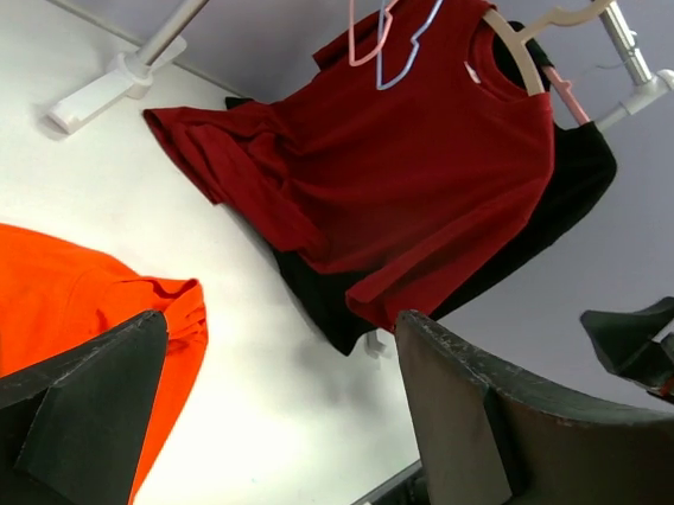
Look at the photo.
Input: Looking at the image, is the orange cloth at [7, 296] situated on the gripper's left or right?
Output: Left.
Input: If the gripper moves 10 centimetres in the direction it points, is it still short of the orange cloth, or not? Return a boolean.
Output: False
